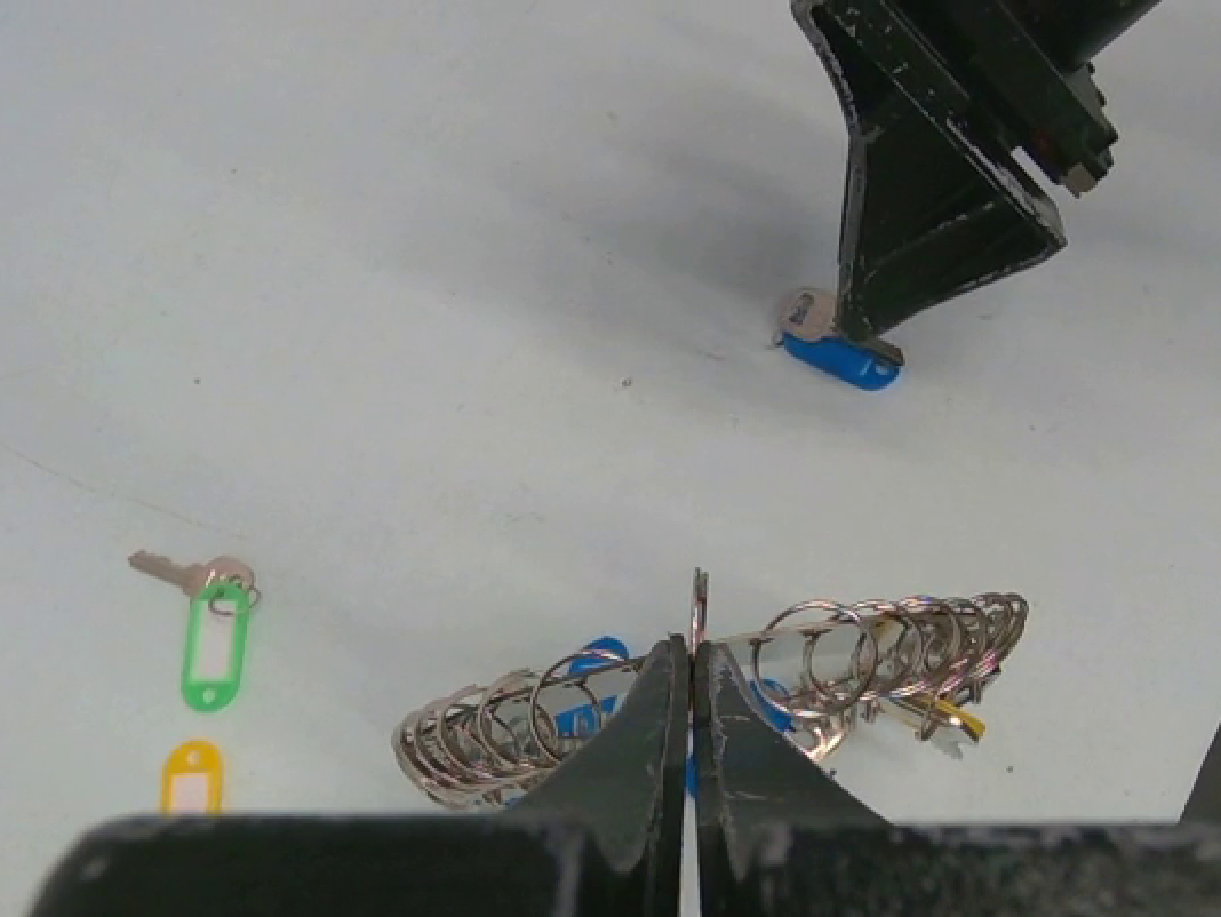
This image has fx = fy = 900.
1. Cutting the print down the middle and keeping only the left piece, would you still have most of the green-tagged key @ (222, 604)?
yes
2. For someone behind the camera facing the same way, is the green-tagged key @ (222, 604) on their right-hand side?
no
